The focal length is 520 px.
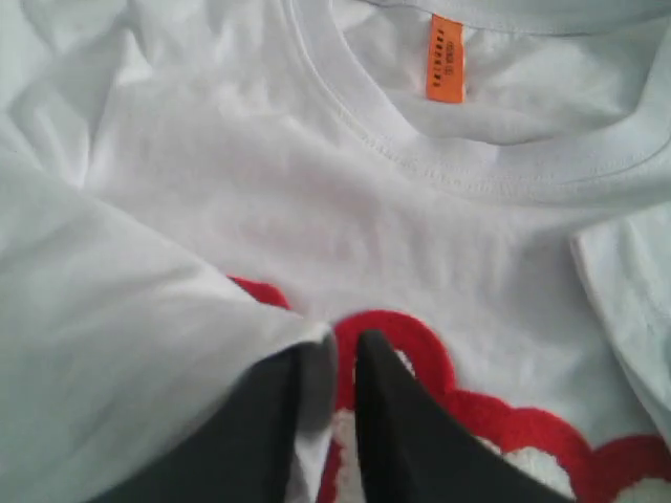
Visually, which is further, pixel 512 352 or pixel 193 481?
pixel 512 352

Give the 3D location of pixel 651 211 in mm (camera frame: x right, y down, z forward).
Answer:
(103, -6, 169)

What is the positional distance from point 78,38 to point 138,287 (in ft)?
0.41

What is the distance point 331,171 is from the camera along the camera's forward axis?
182mm

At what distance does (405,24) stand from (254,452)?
0.20 m

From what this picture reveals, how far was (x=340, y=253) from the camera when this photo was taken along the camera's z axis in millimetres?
170

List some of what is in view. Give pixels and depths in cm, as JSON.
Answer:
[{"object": "ribbed collar", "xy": [473, 156], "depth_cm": 18.9}, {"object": "orange neck tag", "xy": [446, 58], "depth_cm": 21.5}, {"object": "red lettering", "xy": [419, 346], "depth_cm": 15.6}]

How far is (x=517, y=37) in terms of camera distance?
0.23m

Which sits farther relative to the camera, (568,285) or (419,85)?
(419,85)

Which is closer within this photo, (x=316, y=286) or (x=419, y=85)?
(x=316, y=286)

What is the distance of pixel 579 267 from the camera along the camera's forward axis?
16.0 cm

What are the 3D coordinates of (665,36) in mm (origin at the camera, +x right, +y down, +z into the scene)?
(135, -78, 211)

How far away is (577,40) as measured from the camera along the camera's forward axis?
0.23m

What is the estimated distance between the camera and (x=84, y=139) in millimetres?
183

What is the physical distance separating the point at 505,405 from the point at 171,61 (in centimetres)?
16.8

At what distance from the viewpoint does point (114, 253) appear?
0.14 metres

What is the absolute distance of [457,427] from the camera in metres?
0.08

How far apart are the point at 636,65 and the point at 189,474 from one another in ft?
0.76
